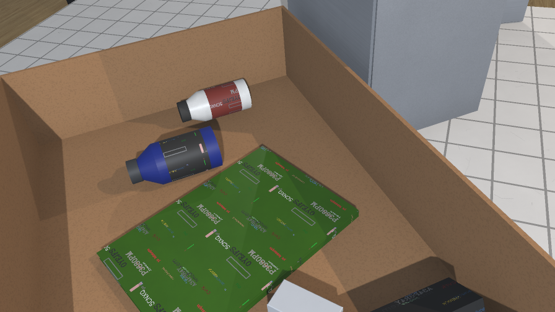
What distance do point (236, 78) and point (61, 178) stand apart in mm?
293

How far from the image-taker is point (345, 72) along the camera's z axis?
53.7 centimetres

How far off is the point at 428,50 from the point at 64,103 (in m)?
0.491

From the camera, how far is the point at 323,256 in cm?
48.0

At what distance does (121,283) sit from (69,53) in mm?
581

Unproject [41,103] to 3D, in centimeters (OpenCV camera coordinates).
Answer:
(-32.4, -7.2, 62.4)

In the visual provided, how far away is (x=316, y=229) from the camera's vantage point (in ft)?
1.619

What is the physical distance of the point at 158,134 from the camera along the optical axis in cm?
66.0

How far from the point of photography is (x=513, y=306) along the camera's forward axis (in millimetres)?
376

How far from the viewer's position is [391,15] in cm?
49.4

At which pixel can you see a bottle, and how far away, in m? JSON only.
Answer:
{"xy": [176, 158], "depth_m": 0.550}

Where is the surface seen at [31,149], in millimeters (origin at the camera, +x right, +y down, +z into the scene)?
(-332, -9, 616)

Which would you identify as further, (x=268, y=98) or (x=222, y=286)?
(x=268, y=98)

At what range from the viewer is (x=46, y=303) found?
1.521 feet

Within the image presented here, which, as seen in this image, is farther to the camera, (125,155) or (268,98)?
(268,98)

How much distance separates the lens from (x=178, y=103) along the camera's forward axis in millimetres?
649

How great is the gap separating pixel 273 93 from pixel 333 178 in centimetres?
20.9
